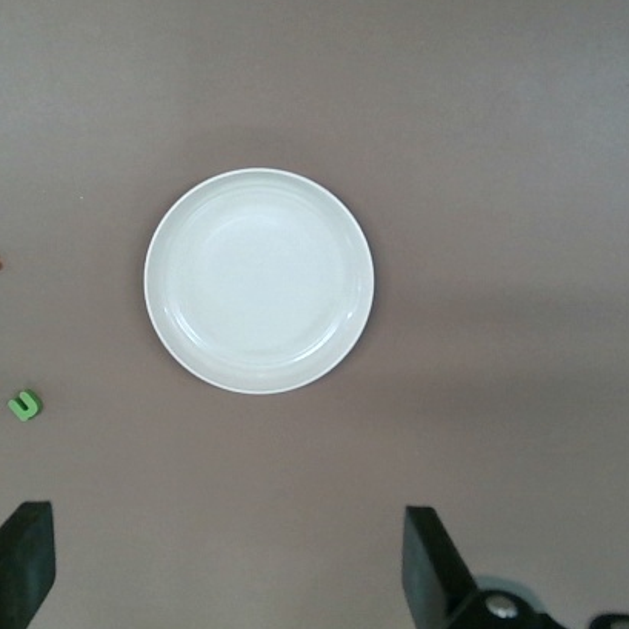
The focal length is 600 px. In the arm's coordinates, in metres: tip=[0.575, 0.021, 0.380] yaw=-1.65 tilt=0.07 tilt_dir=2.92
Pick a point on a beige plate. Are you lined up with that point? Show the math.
Beige plate: pixel (259, 279)
Spot straight below the gripper: (261, 290)
Gap right in the picture ≈ -0.001 m
Gap up in the picture ≈ 0.010 m
Picture right, in the arm's axes = (cos(yaw), sin(yaw)) = (cos(-1.65), sin(-1.65)) = (-0.079, -0.997)
Picture up, in the arm's axes = (-sin(yaw), cos(yaw)) = (0.997, -0.079)
Move = gap right × picture right + gap up × picture up = -0.001 × (-0.079, -0.997) + 0.010 × (0.997, -0.079) = (0.010, 0.000) m
New position = tip + move = (0.575, 0.021) + (0.010, 0.000) = (0.585, 0.021) m
Length of the move = √(0.010² + 0.000²) = 0.010 m
Lined up (within 0.02 m)? 0.010 < 0.02, so yes
